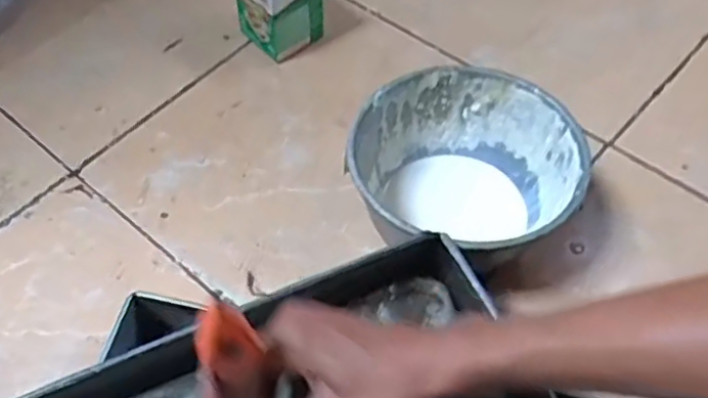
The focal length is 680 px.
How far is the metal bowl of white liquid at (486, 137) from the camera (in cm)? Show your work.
Opposite edges: (345, 160), (591, 160)
Real size ~ 22.4 cm
Size in the image = 591 - 345 = 246 px
Depth = focal length * real size / size in the image = 680 * 22.4 / 246 = 61.9 cm
